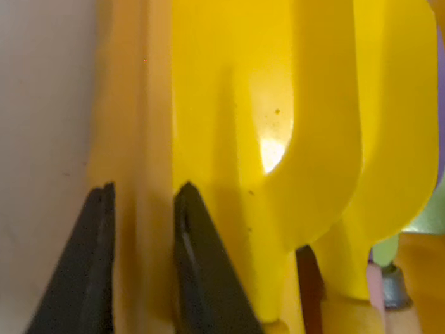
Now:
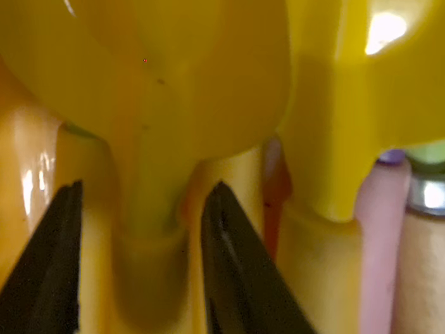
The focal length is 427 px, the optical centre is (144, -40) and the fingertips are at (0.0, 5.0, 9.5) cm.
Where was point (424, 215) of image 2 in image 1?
[388, 308]
